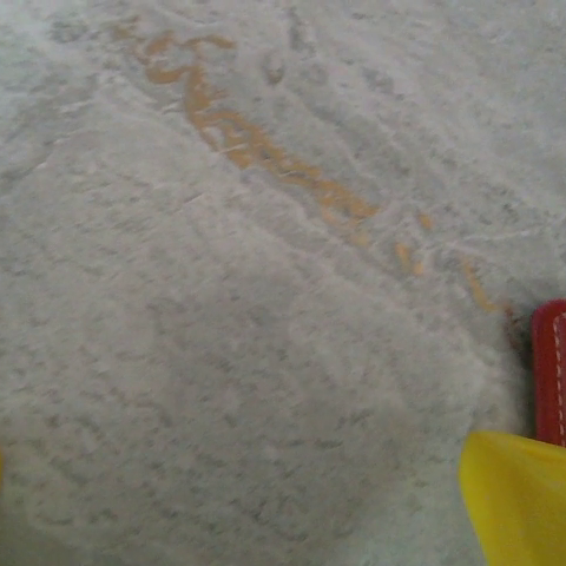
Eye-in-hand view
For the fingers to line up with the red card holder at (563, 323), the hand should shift 7 cm right.
